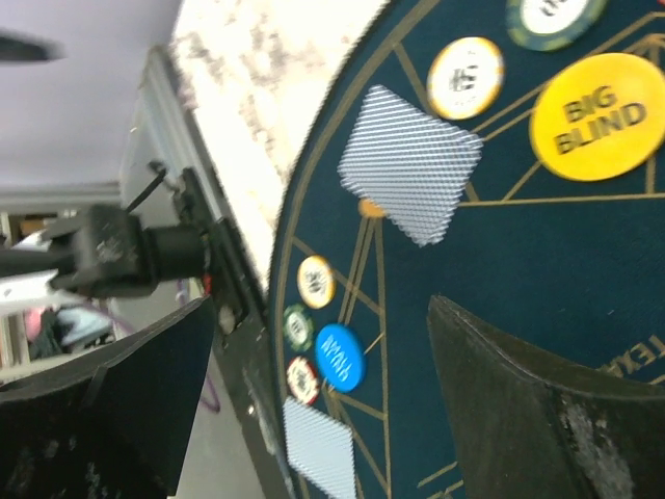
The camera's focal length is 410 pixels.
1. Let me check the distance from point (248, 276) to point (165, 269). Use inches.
3.4 inches
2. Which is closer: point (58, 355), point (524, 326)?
The closer one is point (524, 326).
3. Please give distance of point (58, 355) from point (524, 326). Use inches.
82.0 inches
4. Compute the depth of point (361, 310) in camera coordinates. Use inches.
Depth: 11.5 inches.
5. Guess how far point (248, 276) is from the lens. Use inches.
Roughly 16.9 inches from the viewpoint.
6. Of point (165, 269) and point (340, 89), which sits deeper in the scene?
Point (165, 269) is farther.
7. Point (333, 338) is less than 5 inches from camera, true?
no
